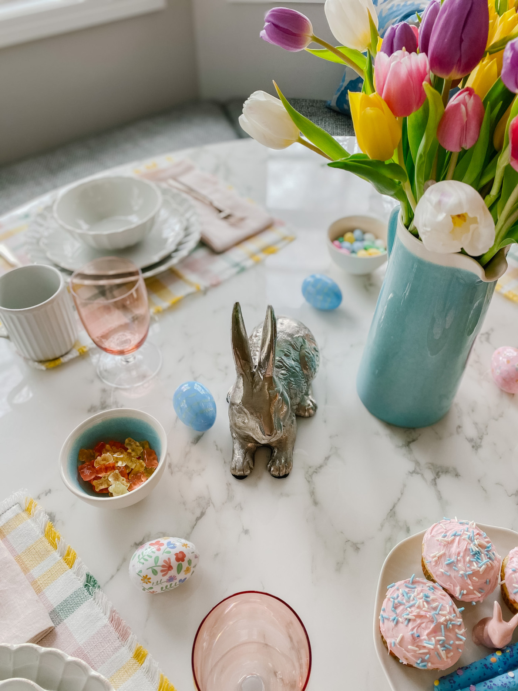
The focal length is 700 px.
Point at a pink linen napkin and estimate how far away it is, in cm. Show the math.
Pixel: (224, 200)
Endpoints: (165, 168), (254, 234)
Span in pixels = √((254 − 165)² + (234 − 168)²) = 111 px
Actual span ≈ 15.9 cm
Distance = focal length × actual span ÷ span in pixels = 700 × 15.9 ÷ 111 = 100.3 cm
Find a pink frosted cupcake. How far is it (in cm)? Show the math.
Pixel: (421, 624)
Endpoints: (393, 583), (449, 666)
Span in pixels = √((449 − 393)² + (666 − 583)²) = 100 px
Actual span ≈ 7.9 cm
Distance = focal length × actual span ÷ span in pixels = 700 × 7.9 ÷ 100 = 55.3 cm
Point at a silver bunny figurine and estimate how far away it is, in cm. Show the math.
Pixel: (270, 389)
Endpoints: (245, 477), (271, 307)
Span in pixels = √((271 − 245)² + (477 − 307)²) = 172 px
Actual span ≈ 16.5 cm
Distance = focal length × actual span ÷ span in pixels = 700 × 16.5 ÷ 172 = 67.2 cm
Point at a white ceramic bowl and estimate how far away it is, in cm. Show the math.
Pixel: (109, 211)
Endpoints: (54, 215), (160, 206)
Span in pixels = √((160 − 54)² + (215 − 206)²) = 106 px
Actual span ≈ 14.9 cm
Distance = focal length × actual span ÷ span in pixels = 700 × 14.9 ÷ 106 = 98.4 cm
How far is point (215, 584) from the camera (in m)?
0.63
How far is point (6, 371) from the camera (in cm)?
80.1
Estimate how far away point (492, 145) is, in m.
0.55
